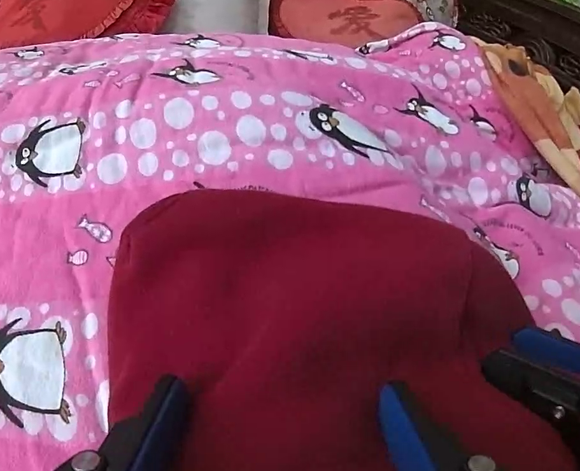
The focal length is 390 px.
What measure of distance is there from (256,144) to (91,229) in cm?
10.2

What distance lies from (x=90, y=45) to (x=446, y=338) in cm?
43.7

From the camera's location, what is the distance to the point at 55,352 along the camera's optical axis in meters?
0.14

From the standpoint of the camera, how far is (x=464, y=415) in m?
0.10

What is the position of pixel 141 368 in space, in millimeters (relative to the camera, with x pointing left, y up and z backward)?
(49, -43, -116)

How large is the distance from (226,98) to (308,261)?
13.8cm

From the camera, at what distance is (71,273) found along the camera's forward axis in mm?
167

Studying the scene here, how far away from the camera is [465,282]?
0.466ft

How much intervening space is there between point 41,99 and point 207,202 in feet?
0.61

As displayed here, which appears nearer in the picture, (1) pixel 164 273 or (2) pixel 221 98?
(1) pixel 164 273

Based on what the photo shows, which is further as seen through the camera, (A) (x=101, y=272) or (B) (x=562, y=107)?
(B) (x=562, y=107)

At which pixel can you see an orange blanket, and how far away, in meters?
(549, 107), 0.382 meters

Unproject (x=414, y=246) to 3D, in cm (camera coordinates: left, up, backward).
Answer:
(-4.9, -0.4, -14.8)

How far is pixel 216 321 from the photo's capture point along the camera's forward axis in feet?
0.41

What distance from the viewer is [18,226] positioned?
0.596ft

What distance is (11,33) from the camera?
51.3 centimetres

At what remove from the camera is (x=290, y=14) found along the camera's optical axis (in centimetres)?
74.4

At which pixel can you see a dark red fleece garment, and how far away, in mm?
(296, 335), 118 mm
